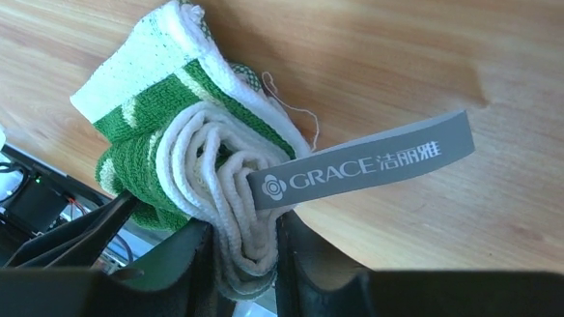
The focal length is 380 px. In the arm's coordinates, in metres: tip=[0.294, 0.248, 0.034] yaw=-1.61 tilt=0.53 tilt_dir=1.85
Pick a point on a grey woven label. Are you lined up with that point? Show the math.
Grey woven label: at (361, 172)
Where the gripper would land: (272, 160)
Error right in the picture ≈ 0.033 m
Error up in the picture ≈ 0.050 m (measured parallel to the ground, though from here the point appears below the landing spot)
Picture right, in the arm's axes = (cos(yaw), sin(yaw)) = (cos(-1.61), sin(-1.61)) = (-0.039, -0.999)
Picture up, in the arm's axes = (-sin(yaw), cos(yaw)) = (0.999, -0.039)
Move = error right × picture right + error up × picture up = 0.033 × (-0.039, -0.999) + 0.050 × (0.999, -0.039) = (0.049, -0.035) m
Target = tip + move = (0.294, 0.248) + (0.049, -0.035) = (0.343, 0.213) m
Distance to move = √(0.049² + (-0.035)²) = 0.060 m
Lined up (within 0.02 m)? 0.060 ≥ 0.02, so no
